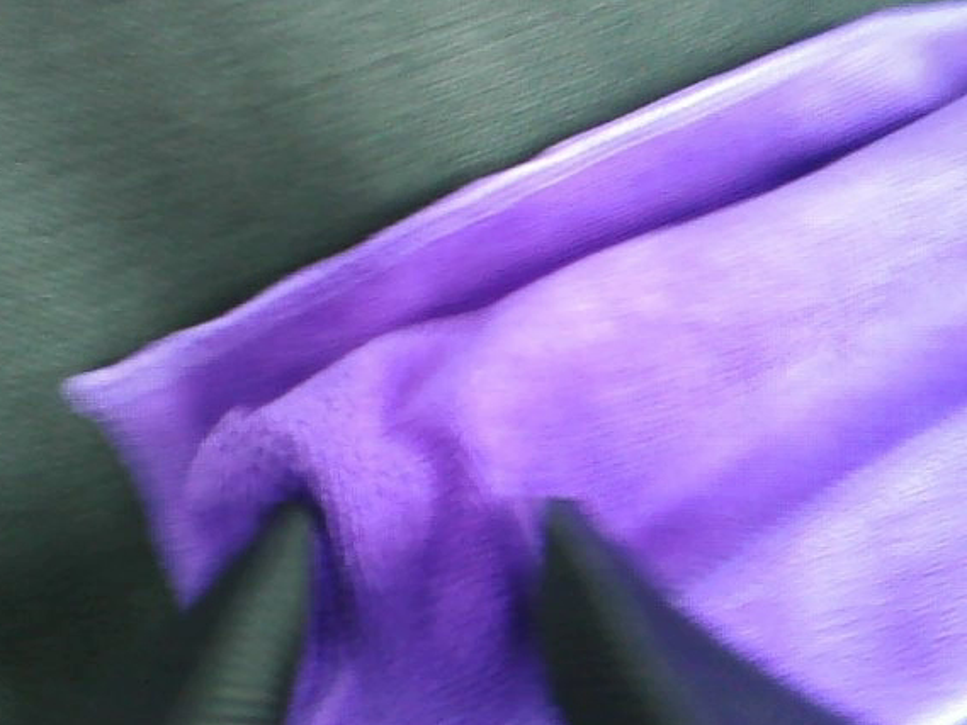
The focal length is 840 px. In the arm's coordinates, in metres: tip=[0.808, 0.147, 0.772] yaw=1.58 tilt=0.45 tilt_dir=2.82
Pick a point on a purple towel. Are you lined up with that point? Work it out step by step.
Purple towel: at (685, 326)
Spot straight below the gripper: (419, 561)
Error right in the image ≈ 0.047 m
Error up in the image ≈ 0.037 m
Image right, in the arm's axes = (cos(yaw), sin(yaw)) = (cos(1.58), sin(1.58)) = (-0.009, 1.000)
Image up, in the arm's axes = (-sin(yaw), cos(yaw)) = (-1.000, -0.009)
Move = error right × image right + error up × image up = 0.047 × (-0.009, 1.000) + 0.037 × (-1.000, -0.009) = (-0.037, 0.047) m
Goal = tip + move = (0.808, 0.147) + (-0.037, 0.047) = (0.771, 0.194) m
Length of the move = √((-0.037)² + 0.047²) = 0.060 m
Lined up (within 0.02 m)? 0.060 ≥ 0.02, so no
